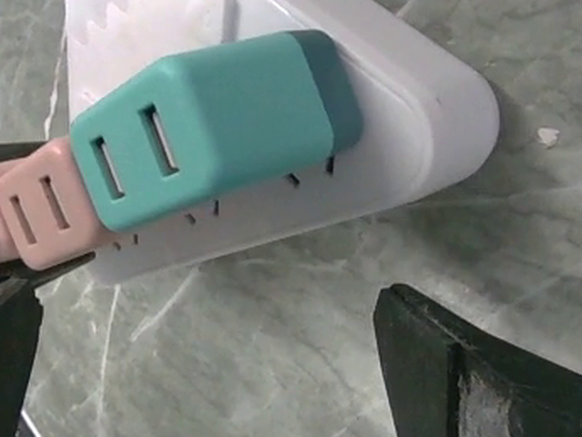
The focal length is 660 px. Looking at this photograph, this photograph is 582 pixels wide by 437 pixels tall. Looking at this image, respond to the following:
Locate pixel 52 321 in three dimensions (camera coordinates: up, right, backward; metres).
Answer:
(-0.051, -0.118, -0.318)

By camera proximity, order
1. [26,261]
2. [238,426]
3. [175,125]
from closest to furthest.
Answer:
[175,125] < [26,261] < [238,426]

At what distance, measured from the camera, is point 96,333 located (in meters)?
0.290

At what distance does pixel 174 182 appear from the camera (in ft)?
0.375

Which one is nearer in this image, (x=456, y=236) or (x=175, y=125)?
(x=175, y=125)

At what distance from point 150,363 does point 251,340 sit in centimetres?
6.3

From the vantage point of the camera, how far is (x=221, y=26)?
0.500 ft

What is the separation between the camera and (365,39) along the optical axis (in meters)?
0.132

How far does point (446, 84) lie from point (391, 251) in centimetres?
6.1

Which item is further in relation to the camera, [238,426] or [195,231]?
[238,426]

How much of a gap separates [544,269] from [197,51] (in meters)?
0.093

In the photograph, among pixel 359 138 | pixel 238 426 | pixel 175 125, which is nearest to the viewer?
pixel 175 125

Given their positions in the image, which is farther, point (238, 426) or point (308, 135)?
point (238, 426)

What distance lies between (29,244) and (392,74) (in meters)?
0.094

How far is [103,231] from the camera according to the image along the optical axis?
139 millimetres

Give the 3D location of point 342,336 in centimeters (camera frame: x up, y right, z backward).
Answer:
(-3.5, 1.5, -19.6)

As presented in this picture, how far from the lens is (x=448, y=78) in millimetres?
134

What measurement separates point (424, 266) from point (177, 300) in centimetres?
10.8

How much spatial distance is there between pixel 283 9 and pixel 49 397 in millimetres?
262

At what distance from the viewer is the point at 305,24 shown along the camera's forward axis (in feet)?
0.449

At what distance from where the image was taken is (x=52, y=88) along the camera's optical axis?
29.6 centimetres

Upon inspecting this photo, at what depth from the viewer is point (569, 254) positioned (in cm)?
15.0

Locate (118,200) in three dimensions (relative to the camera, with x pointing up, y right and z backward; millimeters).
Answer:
(3, -33, -125)
